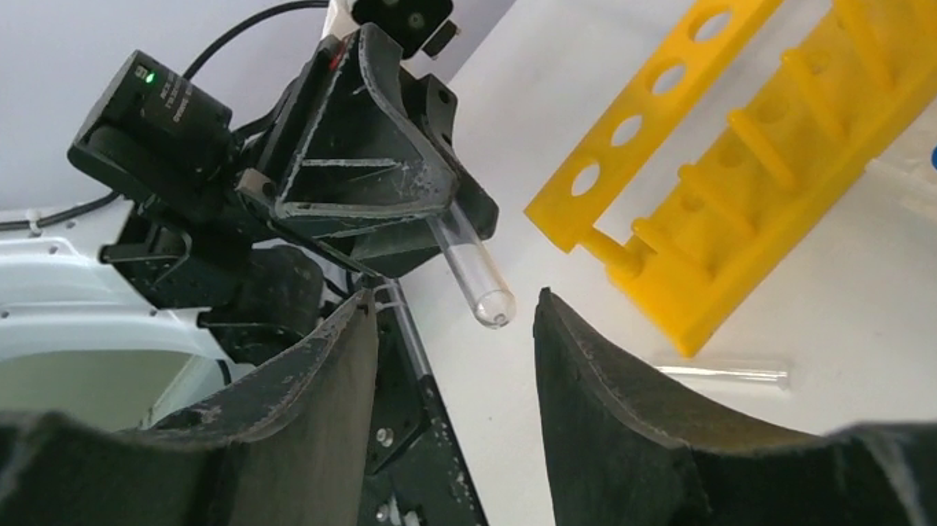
The yellow rack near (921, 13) lies ahead of the gripper tips, along the gripper axis, by 172 mm.
To reach the yellow rack, the hand has to go right.
